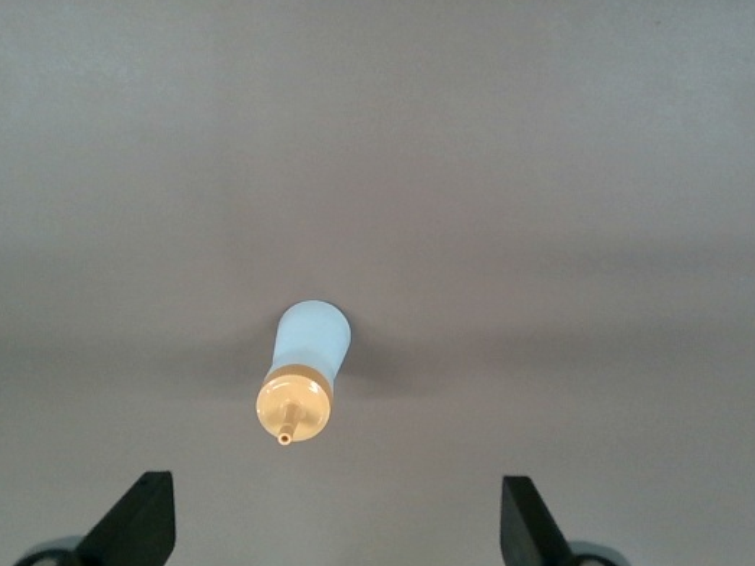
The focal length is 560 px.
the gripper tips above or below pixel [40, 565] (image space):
above
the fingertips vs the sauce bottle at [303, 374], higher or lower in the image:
lower
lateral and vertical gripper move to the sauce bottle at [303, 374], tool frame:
left 4 centimetres / down 3 centimetres
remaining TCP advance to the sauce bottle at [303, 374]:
23 centimetres
